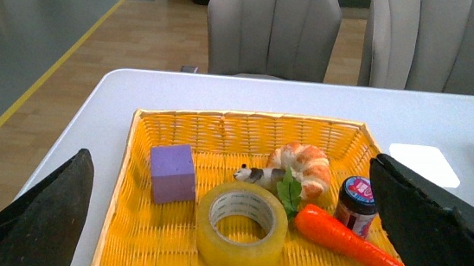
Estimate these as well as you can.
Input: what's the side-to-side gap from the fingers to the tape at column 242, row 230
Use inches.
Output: right: 2.1
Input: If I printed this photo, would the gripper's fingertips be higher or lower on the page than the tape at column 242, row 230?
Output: higher
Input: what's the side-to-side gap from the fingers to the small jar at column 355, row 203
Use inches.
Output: right: 7.1
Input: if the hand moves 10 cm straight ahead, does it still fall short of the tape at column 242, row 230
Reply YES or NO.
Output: YES
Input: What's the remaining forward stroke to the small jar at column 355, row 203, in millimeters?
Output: 208
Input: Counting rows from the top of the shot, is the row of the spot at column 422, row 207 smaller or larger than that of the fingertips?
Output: larger
